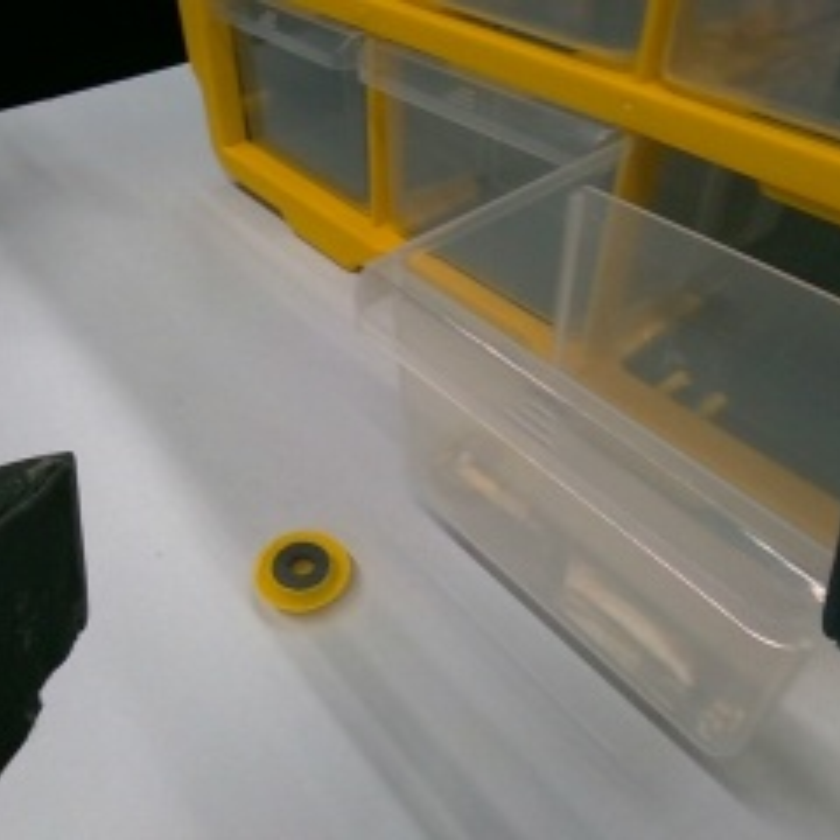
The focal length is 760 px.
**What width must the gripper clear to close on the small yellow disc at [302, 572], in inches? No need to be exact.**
About 1 in.

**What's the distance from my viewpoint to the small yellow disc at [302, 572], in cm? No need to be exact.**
About 24 cm.

